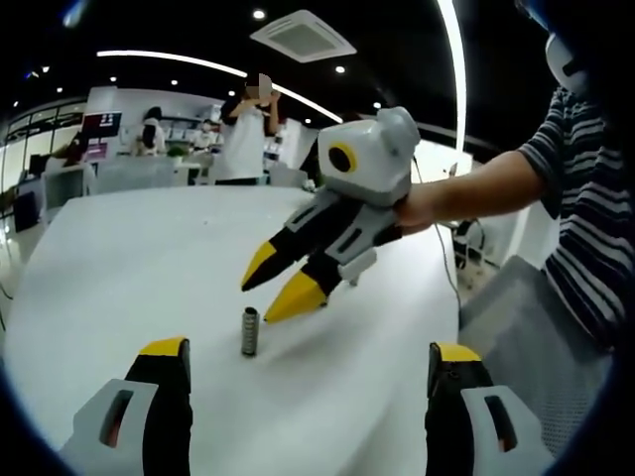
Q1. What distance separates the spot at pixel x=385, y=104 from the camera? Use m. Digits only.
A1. 3.520

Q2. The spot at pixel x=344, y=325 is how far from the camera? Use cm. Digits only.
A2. 26.0

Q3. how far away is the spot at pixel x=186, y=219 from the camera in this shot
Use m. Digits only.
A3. 0.496

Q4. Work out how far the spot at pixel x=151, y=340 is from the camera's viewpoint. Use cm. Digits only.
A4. 15.3

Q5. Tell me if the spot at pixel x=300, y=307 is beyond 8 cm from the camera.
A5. yes

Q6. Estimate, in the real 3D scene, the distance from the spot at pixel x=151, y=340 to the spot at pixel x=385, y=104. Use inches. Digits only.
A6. 191.3

